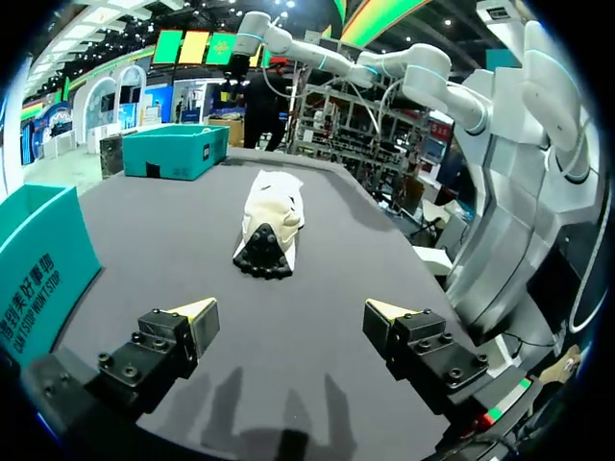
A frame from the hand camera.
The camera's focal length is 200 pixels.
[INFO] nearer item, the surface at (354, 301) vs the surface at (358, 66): surface at (354, 301)
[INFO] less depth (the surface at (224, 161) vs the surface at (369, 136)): surface at (224, 161)
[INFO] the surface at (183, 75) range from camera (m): 3.59
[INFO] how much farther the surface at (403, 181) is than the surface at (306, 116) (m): 0.50
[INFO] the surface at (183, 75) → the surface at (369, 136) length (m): 5.19
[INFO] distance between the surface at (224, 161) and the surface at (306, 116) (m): 1.88
